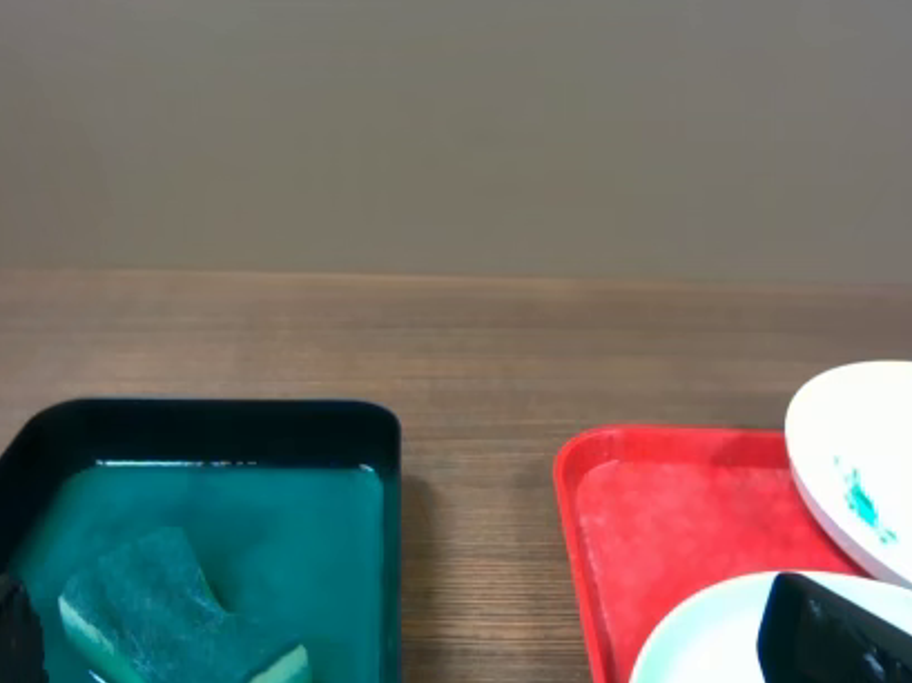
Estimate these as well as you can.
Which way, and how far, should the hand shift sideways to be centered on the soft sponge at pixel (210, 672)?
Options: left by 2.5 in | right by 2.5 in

left by 2.5 in

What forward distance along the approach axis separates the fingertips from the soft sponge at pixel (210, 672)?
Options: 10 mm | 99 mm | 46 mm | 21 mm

99 mm

